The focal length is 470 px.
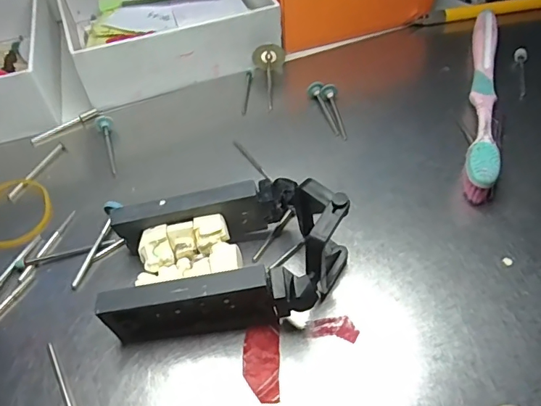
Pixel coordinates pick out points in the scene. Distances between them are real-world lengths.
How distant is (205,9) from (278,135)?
12.6 cm

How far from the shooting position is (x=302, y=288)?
0.553 ft

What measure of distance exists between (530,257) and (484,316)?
0.039 meters

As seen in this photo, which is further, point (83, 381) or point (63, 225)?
point (63, 225)

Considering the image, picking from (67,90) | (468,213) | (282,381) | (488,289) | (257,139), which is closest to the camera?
(282,381)

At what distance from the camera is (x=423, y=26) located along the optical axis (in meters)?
0.347

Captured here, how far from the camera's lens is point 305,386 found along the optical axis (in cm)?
17.3

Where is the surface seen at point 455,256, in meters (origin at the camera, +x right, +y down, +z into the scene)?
(0.081, 0.023, 0.205)

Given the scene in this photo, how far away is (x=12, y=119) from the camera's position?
10.72 inches

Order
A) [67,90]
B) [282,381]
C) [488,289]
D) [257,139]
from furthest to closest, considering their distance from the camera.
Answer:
[67,90] → [257,139] → [488,289] → [282,381]

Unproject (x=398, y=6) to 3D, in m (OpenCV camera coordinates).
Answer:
(0.092, -0.140, 0.334)

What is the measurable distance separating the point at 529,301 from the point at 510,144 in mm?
95

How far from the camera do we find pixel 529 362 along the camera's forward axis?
0.173 m

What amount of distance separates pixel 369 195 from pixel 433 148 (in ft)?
0.169

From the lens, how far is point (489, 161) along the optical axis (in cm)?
21.8

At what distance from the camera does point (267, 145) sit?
261 millimetres

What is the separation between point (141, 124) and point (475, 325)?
0.213 metres

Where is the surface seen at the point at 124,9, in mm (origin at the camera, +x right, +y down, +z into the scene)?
(-105, -139, 337)

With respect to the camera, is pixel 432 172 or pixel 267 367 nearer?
pixel 267 367

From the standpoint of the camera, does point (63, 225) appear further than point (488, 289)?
Yes

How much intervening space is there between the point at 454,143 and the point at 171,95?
177 millimetres

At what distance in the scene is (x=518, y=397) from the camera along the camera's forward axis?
16.4 centimetres

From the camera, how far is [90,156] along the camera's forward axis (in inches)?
10.56
